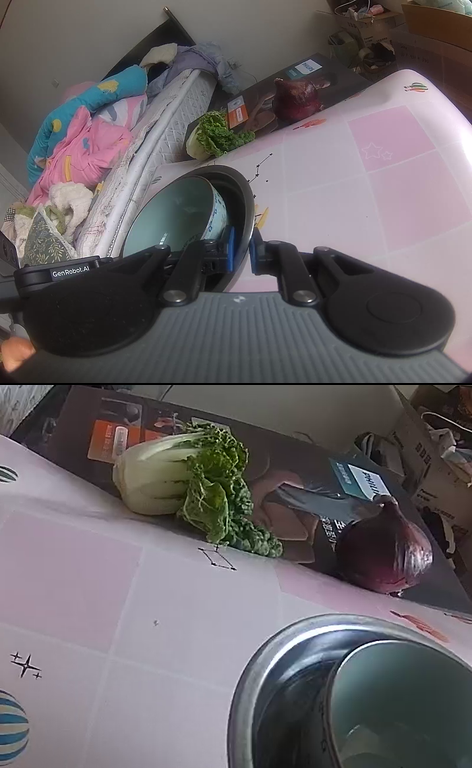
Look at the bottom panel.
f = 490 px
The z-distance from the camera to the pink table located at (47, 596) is 289 mm.
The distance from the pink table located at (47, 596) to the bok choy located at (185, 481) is 189 mm.
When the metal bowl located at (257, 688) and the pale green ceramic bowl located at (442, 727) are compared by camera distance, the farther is the pale green ceramic bowl.
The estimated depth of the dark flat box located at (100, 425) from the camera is 574 mm.
